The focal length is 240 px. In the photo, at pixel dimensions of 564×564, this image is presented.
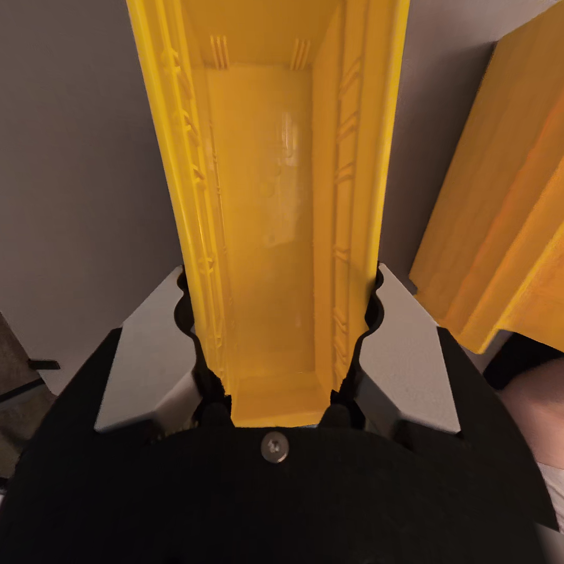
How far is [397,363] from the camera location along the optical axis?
0.237 feet

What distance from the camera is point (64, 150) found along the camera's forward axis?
25.5 cm

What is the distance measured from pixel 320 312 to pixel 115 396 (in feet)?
0.516

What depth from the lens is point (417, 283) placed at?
337 millimetres

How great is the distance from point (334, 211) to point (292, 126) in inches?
2.92

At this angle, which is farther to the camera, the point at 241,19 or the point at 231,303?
the point at 231,303

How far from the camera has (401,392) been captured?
6.4 centimetres

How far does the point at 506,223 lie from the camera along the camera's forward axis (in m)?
0.208

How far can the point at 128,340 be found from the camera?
80 millimetres

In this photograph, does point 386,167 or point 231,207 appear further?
point 231,207

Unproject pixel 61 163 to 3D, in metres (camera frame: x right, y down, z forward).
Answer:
(-0.243, -0.130, 0.261)

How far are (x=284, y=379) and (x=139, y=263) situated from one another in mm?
249

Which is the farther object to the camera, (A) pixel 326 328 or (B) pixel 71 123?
(B) pixel 71 123

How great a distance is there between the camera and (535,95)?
0.624 feet

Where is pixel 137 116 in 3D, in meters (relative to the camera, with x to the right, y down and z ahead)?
(-0.149, -0.172, 0.245)

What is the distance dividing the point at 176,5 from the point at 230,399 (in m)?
0.242

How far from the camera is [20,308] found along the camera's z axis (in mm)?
346

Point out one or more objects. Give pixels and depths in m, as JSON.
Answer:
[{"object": "long yellow bin", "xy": [268, 198], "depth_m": 0.188}]
